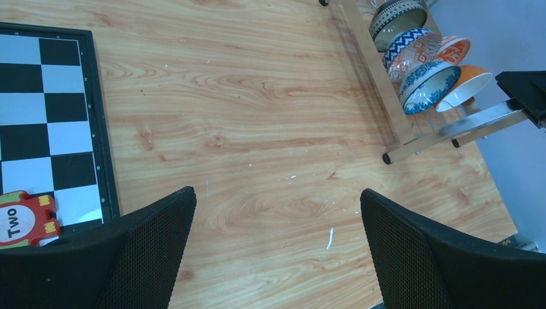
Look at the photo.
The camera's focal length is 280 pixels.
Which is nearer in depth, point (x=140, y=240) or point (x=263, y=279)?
point (x=140, y=240)

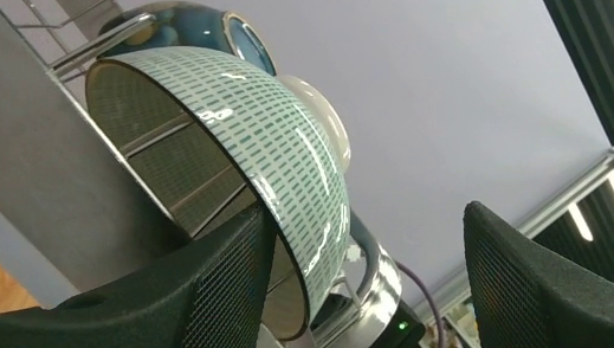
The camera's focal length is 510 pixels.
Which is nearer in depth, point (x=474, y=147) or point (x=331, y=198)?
point (x=331, y=198)

